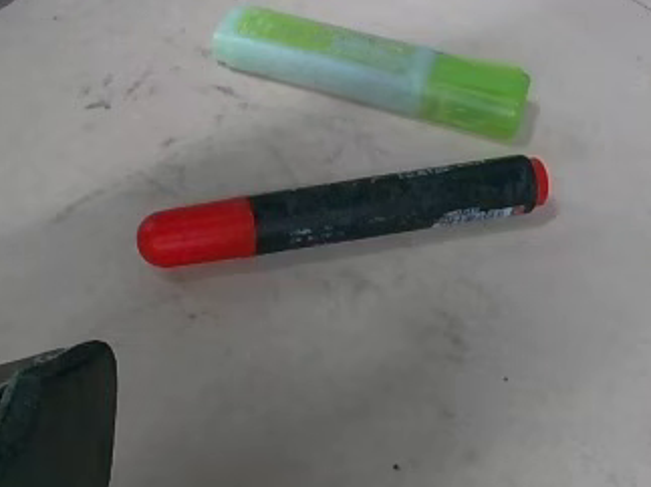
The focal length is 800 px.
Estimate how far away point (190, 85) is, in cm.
26.4
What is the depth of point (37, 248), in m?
0.224
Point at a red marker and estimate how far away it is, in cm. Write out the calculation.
Position in the image: (244, 228)
Opposite edges: (137, 243), (547, 180)
Span in pixels = √((547 − 137)² + (243 − 180)²) = 415 px
Physical span ≈ 11.9 cm
Distance from the camera = focal length × physical span / span in pixels = 800 × 11.9 / 415 = 22.9 cm
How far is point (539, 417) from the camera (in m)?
0.197
